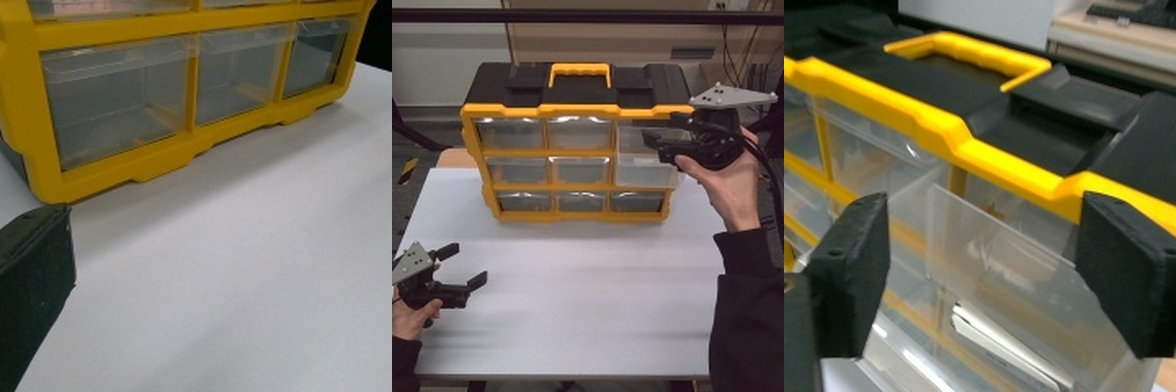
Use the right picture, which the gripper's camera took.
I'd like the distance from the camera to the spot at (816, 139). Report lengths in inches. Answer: about 10.5 inches
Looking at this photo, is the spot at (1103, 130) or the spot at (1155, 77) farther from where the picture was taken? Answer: the spot at (1155, 77)
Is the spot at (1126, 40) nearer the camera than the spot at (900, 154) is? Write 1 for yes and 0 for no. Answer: 0
